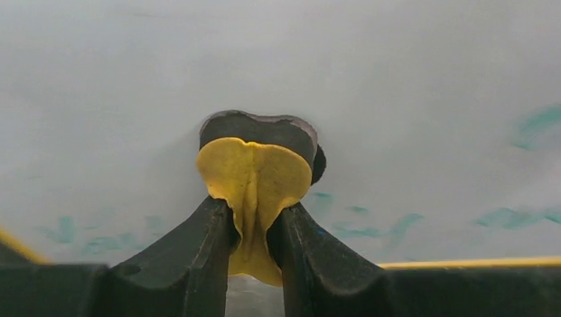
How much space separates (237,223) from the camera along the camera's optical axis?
12.2 cm

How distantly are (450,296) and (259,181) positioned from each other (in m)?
0.081

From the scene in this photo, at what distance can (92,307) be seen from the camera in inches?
1.39

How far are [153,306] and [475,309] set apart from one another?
0.111 feet

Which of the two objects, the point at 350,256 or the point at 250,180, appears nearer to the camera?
the point at 350,256

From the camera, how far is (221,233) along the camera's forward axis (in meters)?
0.110

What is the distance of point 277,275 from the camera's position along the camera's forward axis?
13.3 cm

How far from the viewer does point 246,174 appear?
0.364ft

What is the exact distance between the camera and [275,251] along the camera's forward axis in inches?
4.77

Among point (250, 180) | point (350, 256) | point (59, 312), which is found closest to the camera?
point (59, 312)

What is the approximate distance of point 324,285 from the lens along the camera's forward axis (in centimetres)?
6.4

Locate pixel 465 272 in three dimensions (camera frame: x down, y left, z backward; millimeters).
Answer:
(10, -16, -35)

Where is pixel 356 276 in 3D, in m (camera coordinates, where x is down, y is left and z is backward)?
(0.022, -0.014, -0.074)

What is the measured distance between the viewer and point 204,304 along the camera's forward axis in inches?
3.30

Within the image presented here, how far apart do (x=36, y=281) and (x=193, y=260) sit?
52 millimetres

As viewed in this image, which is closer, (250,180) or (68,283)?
(68,283)

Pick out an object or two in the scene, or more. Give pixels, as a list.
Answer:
- yellow eraser (256, 172)

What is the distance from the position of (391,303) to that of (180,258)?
0.056m
